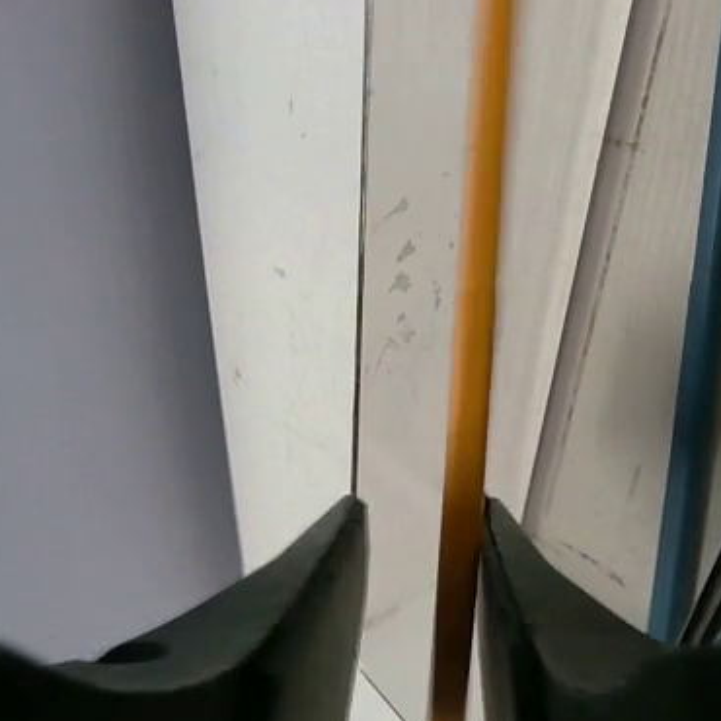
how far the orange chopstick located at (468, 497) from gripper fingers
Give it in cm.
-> 2.0 cm
